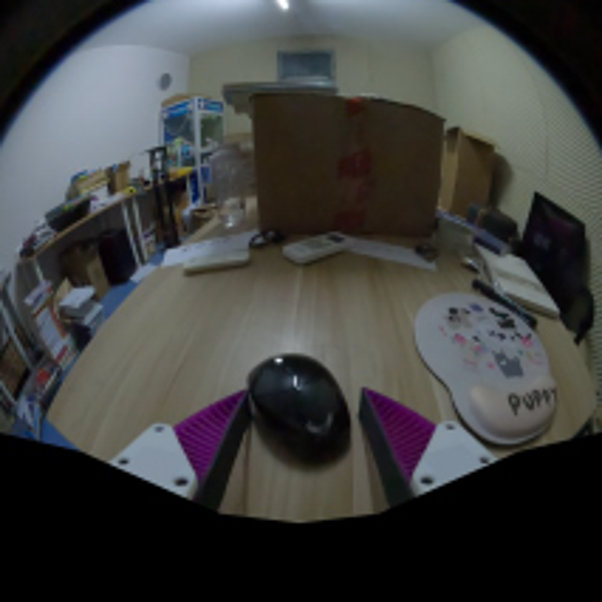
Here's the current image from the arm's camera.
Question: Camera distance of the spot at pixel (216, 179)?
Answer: ~53.9 cm

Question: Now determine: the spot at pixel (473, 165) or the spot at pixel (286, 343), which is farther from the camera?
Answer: the spot at pixel (473, 165)

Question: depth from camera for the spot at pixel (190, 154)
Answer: ~267.0 cm

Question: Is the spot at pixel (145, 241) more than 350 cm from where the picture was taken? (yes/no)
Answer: no

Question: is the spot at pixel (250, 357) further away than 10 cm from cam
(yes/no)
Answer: yes

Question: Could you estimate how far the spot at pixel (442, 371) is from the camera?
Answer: ~21.5 cm

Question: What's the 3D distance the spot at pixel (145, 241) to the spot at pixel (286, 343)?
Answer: ~256.6 cm

